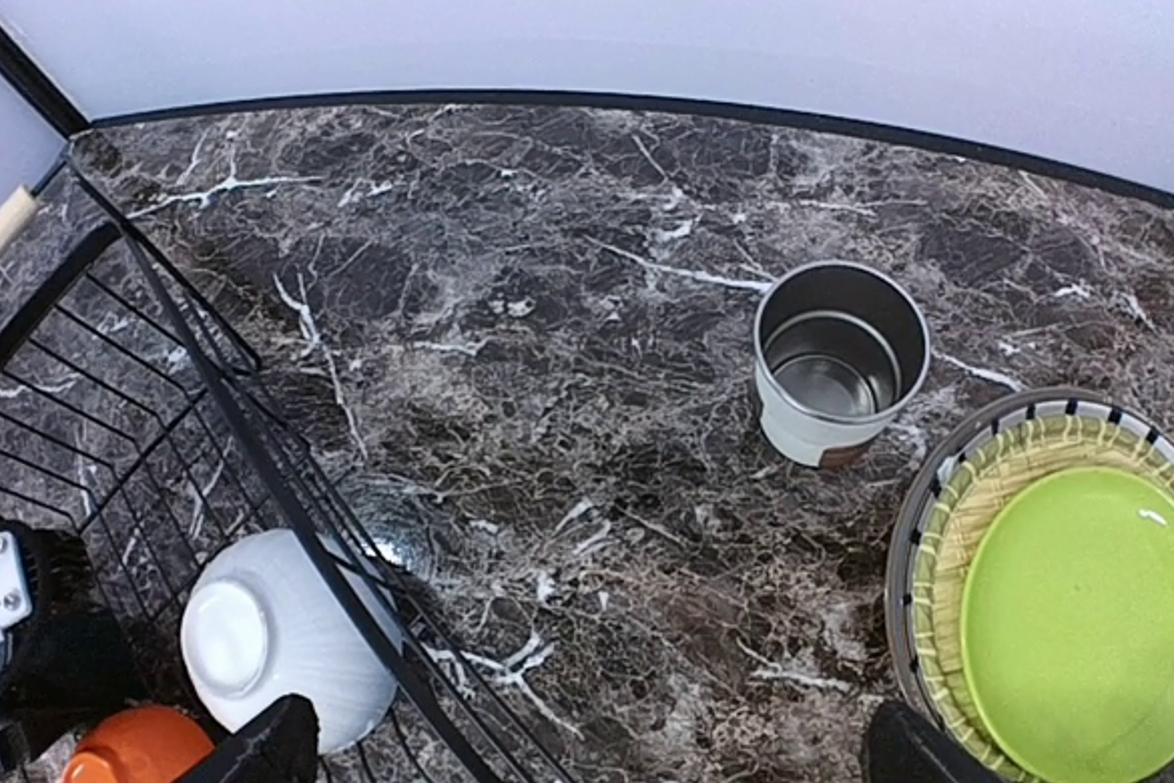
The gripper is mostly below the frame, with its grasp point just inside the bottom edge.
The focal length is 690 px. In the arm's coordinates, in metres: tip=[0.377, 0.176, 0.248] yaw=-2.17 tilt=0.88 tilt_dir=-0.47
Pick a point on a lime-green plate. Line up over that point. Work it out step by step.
Lime-green plate: at (1092, 611)
Spot straight below the gripper: (668, 705)
Gap right in the picture ≈ 0.203 m
Gap up in the picture ≈ 0.021 m
Picture right, in the arm's axes = (cos(yaw), sin(yaw)) = (cos(-2.17), sin(-2.17)) = (-0.564, -0.826)
Picture up, in the arm's axes = (-sin(yaw), cos(yaw)) = (0.826, -0.564)
Move = gap right × picture right + gap up × picture up = 0.203 × (-0.564, -0.826) + 0.021 × (0.826, -0.564) = (-0.097, -0.180) m
New position = tip + move = (0.377, 0.176) + (-0.097, -0.180) = (0.280, -0.004) m
Distance to move = √((-0.097)² + (-0.180)²) = 0.204 m
Lined up already (within 0.02 m)? 0.204 ≥ 0.02, so no
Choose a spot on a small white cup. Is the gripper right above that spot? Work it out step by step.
Small white cup: at (267, 635)
Spot straight below the gripper: (668, 705)
Gap right in the picture ≈ -0.162 m
Gap up in the picture ≈ 0.023 m
Picture right, in the arm's axes = (cos(yaw), sin(yaw)) = (cos(-2.17), sin(-2.17)) = (-0.564, -0.826)
Picture up, in the arm's axes = (-sin(yaw), cos(yaw)) = (0.826, -0.564)
Move = gap right × picture right + gap up × picture up = -0.162 × (-0.564, -0.826) + 0.023 × (0.826, -0.564) = (0.110, 0.121) m
New position = tip + move = (0.377, 0.176) + (0.110, 0.121) = (0.487, 0.297) m
Distance to move = √(0.110² + 0.121²) = 0.164 m
Lined up (within 0.02 m)? 0.164 ≥ 0.02, so no
